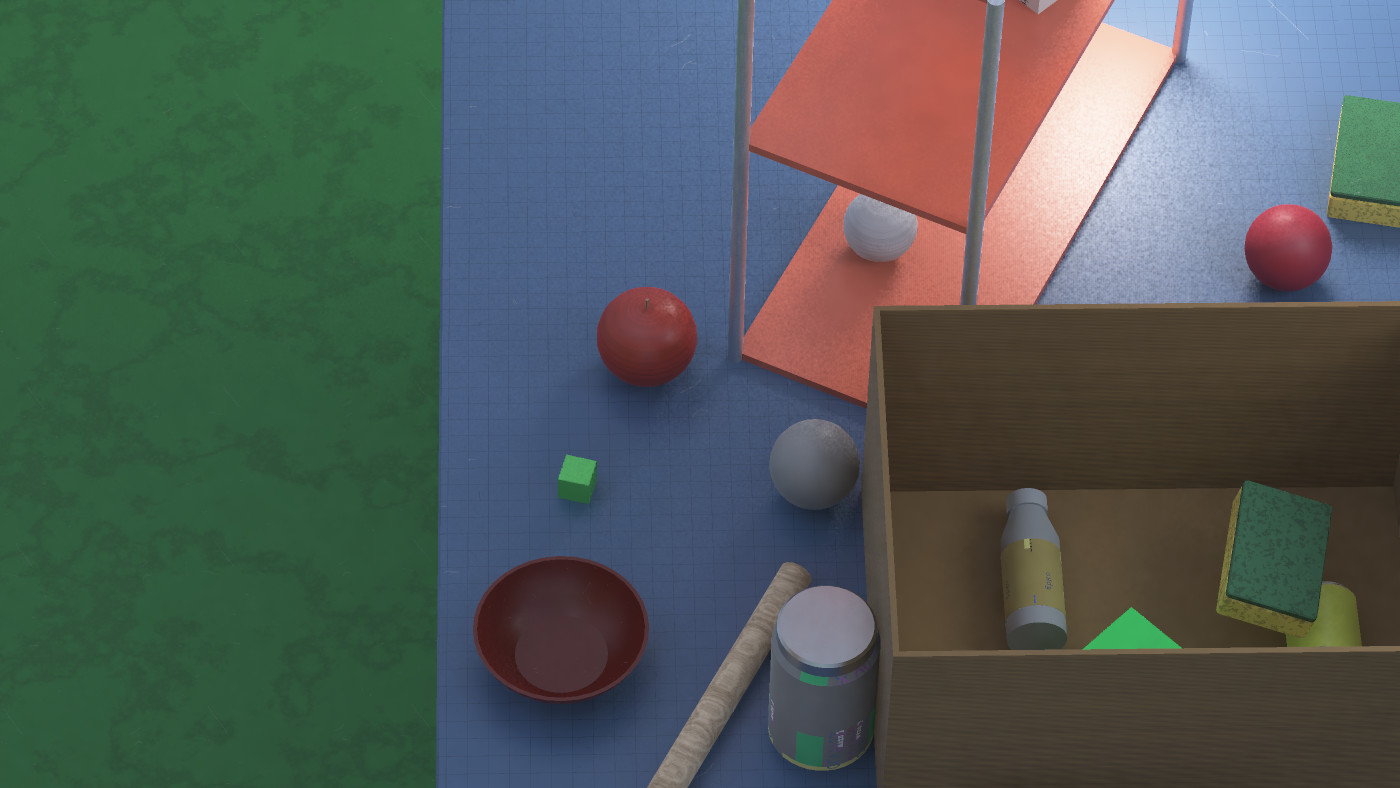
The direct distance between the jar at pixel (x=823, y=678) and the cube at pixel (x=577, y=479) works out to 0.3 meters.
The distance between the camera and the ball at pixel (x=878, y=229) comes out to 3.8 meters.
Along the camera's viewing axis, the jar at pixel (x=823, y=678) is 3.4 meters out.
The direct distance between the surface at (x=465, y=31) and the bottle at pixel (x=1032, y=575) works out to 0.7 meters.
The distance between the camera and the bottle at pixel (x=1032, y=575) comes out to 3.6 meters.
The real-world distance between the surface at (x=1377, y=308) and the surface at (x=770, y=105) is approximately 0.5 meters.
